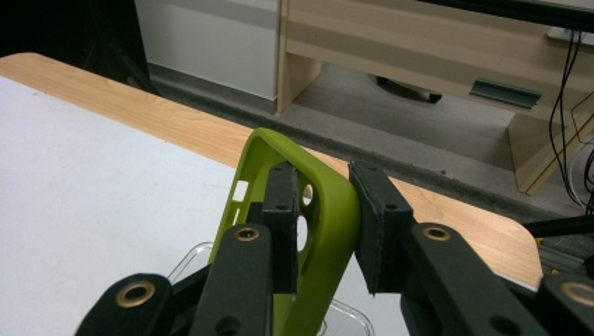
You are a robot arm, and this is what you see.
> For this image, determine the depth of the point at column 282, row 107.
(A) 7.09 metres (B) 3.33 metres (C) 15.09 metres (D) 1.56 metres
D
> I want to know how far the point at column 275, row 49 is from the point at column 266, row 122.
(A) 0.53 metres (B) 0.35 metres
B
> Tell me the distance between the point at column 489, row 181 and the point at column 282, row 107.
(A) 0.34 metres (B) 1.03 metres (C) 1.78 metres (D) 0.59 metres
B
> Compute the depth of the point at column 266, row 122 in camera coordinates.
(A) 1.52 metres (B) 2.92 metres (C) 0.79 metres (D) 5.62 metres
A
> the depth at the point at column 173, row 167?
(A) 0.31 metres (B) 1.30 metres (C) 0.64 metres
A
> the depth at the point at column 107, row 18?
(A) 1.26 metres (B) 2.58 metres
A
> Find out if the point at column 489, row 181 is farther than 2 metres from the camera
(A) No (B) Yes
A
